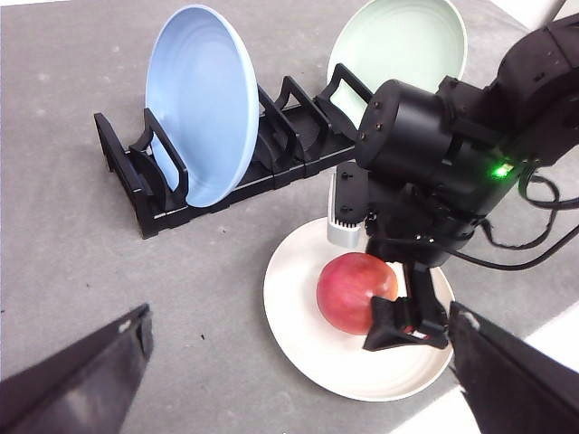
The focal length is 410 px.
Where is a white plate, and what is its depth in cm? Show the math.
Pixel: (409, 41)
Opposite edges: (335, 46), (467, 46)
Size in the image = 467 - 335 = 132 px
Real size ≈ 18.8 cm
Depth = focal length × real size / size in the image = 410 × 18.8 / 132 = 58.4 cm
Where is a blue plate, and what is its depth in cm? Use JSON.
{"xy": [202, 85], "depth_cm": 45.1}
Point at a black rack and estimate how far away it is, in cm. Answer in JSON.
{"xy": [324, 131], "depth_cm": 51.6}
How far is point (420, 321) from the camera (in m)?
0.321
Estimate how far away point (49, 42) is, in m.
0.611
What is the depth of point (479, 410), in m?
0.105
